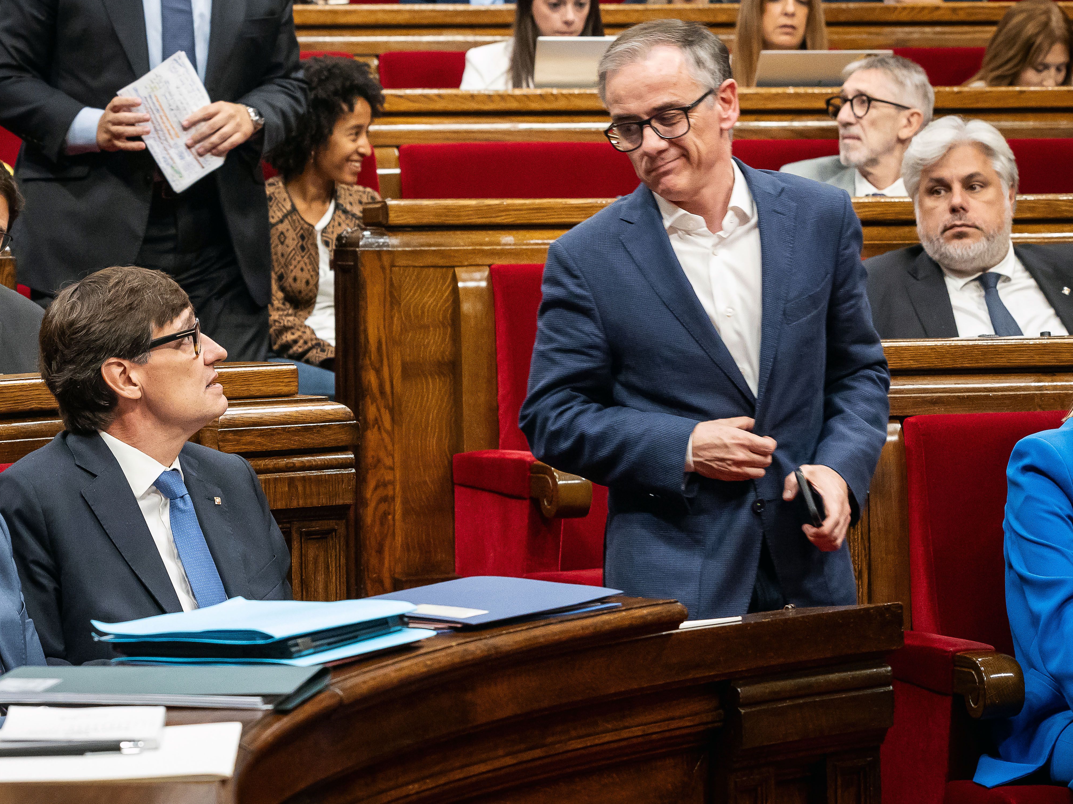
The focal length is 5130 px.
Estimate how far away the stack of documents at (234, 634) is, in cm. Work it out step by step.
Edges: (91, 623), (403, 628)
Real size ≈ 34.6 cm
Size in the image = √((403 − 91)² + (628 − 623)²) = 312 px
Distance from the camera = focal length × real size ÷ size in the image = 5130 × 34.6 ÷ 312 = 568.9 cm
